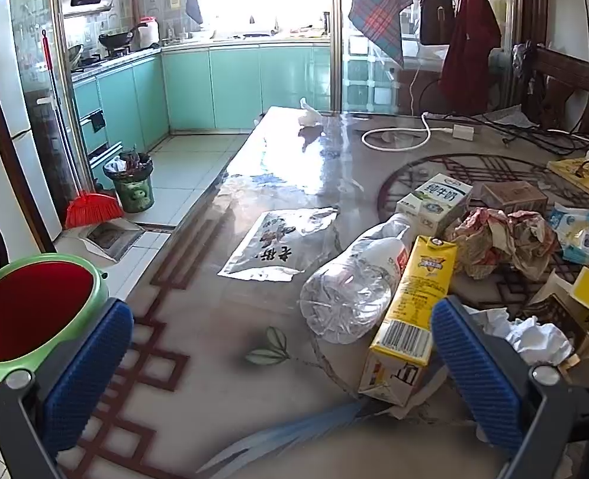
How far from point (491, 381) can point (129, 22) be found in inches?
146.81

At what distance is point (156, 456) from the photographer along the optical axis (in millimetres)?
201

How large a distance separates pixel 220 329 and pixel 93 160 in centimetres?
198.0

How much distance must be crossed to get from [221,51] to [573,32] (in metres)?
2.414

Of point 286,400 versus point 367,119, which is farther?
point 367,119

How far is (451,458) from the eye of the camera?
194 millimetres

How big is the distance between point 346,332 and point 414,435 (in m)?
0.091

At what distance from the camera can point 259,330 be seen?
0.977 feet

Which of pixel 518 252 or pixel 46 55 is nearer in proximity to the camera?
pixel 518 252

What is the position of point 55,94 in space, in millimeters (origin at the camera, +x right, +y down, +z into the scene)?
(-1024, -590, 1220)

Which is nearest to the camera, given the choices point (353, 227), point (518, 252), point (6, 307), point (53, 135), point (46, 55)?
point (518, 252)

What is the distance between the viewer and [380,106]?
50.21 inches

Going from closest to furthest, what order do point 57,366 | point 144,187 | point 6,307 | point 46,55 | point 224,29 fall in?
point 57,366 < point 6,307 < point 46,55 < point 144,187 < point 224,29

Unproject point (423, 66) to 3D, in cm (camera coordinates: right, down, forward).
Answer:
(46.4, -59.8, 112.8)

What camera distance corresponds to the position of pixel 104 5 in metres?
2.214

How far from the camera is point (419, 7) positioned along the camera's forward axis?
3.231 ft

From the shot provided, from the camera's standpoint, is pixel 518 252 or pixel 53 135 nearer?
pixel 518 252

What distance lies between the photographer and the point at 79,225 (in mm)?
1550

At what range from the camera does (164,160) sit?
249.9cm

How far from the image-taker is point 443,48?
1.053 meters

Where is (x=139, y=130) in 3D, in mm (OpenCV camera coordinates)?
(-1146, -783, 2433)

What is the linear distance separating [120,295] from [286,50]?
205.1 cm
